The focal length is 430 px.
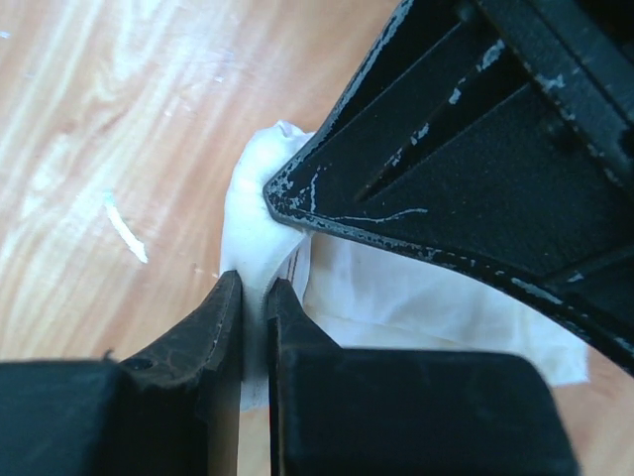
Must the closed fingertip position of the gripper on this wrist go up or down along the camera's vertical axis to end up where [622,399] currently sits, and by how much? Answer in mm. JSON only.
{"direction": "down", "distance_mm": 66}

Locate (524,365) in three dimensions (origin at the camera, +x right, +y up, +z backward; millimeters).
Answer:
(17, -10, -36)

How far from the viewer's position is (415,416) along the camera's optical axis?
3.2cm

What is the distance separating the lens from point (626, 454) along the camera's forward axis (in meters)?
0.24

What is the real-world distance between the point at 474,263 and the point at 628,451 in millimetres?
233

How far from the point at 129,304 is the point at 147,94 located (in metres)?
0.09

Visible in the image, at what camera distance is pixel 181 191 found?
173mm

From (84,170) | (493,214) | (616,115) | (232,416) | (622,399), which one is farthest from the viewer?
(622,399)

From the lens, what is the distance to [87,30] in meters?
0.16

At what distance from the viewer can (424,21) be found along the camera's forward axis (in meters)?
0.09

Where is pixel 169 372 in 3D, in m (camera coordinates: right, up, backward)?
(-0.024, -0.022, -0.067)

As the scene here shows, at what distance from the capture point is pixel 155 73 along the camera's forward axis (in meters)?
0.16

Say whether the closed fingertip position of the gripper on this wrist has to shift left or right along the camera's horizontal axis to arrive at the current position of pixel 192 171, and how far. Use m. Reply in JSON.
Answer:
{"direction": "left", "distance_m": 0.031}

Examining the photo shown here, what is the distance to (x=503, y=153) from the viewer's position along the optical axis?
3.34 inches

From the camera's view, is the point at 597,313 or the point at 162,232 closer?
the point at 597,313

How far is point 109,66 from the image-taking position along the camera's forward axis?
160 millimetres

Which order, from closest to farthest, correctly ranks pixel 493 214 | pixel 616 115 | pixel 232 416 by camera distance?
pixel 616 115, pixel 493 214, pixel 232 416

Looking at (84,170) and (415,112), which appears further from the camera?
(84,170)

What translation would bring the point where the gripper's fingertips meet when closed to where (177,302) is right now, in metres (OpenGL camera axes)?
(-0.040, -0.011, -0.032)

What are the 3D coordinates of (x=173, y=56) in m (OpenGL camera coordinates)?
(-0.058, 0.073, -0.165)

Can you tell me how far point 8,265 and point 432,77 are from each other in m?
0.17

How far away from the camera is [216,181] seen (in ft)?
0.58

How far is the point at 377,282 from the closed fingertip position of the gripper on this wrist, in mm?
65

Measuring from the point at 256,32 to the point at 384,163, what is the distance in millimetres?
103

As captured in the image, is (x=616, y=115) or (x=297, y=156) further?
(x=297, y=156)

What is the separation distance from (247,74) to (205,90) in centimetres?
1.8

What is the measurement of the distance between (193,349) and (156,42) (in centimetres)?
13.5
